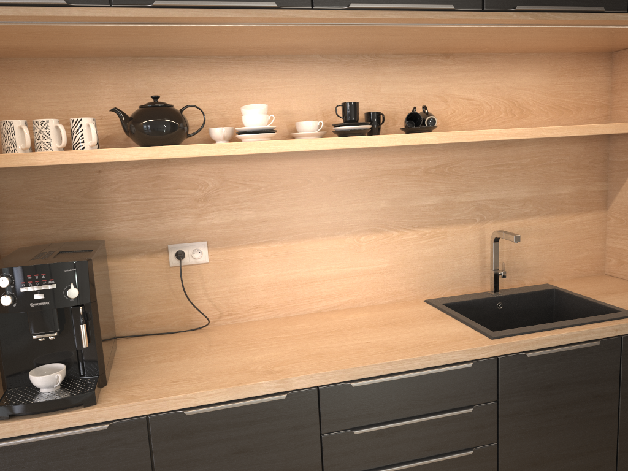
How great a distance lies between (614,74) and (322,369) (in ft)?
6.27

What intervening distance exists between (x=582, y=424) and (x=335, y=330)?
94 centimetres

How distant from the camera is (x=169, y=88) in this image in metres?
1.98

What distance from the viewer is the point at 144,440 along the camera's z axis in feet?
5.04

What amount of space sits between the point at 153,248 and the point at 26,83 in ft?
2.32

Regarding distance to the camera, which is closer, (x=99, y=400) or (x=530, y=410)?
(x=99, y=400)

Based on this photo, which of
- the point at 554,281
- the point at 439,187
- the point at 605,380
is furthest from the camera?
the point at 554,281

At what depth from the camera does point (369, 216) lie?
7.39 ft

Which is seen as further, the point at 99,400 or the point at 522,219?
the point at 522,219

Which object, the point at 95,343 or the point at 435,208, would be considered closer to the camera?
the point at 95,343

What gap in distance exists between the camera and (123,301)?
204 centimetres

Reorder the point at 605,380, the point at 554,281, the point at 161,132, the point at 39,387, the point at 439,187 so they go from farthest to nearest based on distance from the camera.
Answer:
the point at 554,281 → the point at 439,187 → the point at 605,380 → the point at 161,132 → the point at 39,387

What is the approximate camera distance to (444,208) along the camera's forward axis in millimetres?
2337

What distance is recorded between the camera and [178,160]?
202 cm

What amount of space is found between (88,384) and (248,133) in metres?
0.93

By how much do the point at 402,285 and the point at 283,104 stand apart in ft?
2.98

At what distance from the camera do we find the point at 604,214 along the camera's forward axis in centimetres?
256

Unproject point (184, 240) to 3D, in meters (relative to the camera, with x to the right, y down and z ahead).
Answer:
(-0.49, 0.02, 2.07)

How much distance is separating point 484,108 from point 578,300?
0.90 metres

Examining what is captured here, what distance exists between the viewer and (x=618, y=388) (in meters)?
1.96

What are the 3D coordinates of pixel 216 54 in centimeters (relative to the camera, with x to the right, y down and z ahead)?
(-35, -66, 197)

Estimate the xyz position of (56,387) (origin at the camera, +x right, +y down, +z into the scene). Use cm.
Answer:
(-73, 43, 154)

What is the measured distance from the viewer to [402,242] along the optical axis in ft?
7.57
